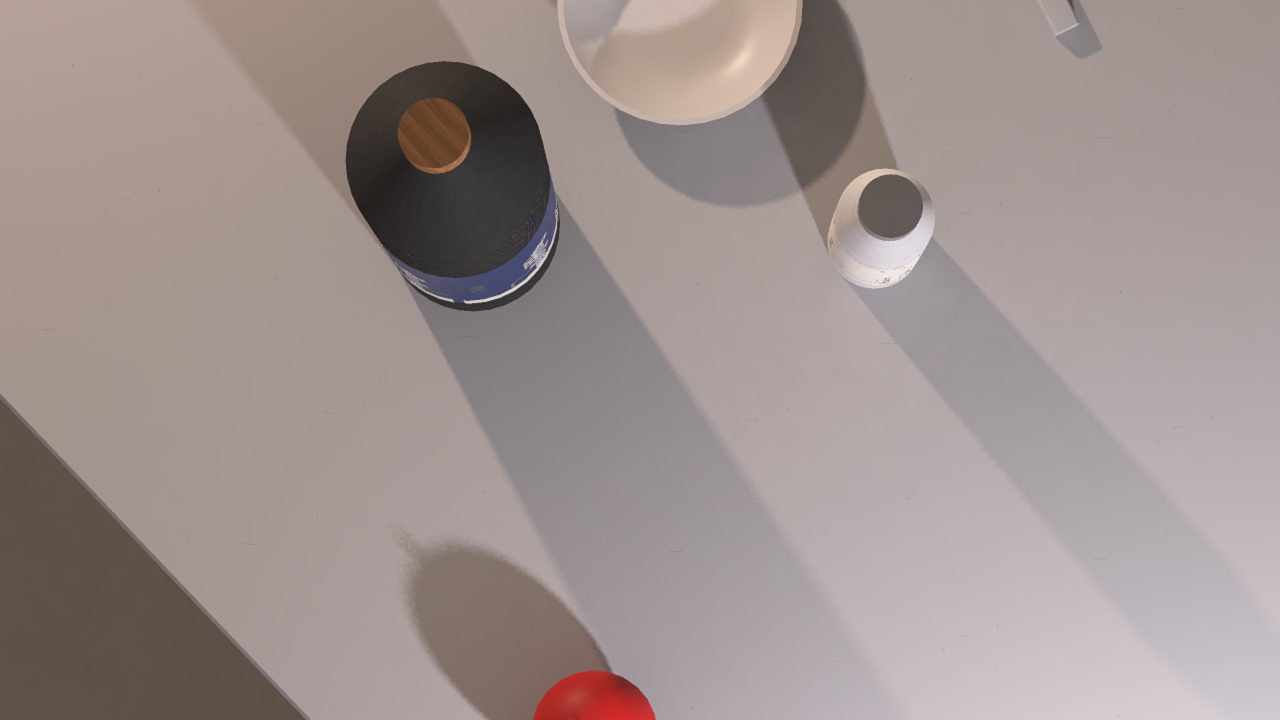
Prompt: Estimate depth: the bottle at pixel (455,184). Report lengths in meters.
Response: 1.56 m

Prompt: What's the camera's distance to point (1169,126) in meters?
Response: 1.84 m

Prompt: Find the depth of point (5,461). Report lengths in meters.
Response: 2.68 m

